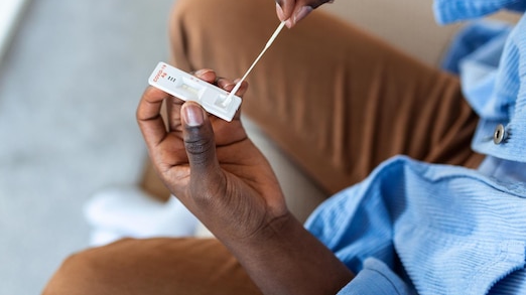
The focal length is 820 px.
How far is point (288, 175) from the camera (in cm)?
79.0
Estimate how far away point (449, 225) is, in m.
0.67
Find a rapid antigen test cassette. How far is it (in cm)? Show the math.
Position in the image: (194, 91)
Endpoints: (153, 71), (236, 110)
Span in the image = √((236 - 153)² + (110 - 71)²) = 92 px
Actual span ≈ 6.7 cm
Depth = focal length · actual span / span in the image = 820 · 6.7 / 92 = 59.7 cm
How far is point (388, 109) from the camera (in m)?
0.78
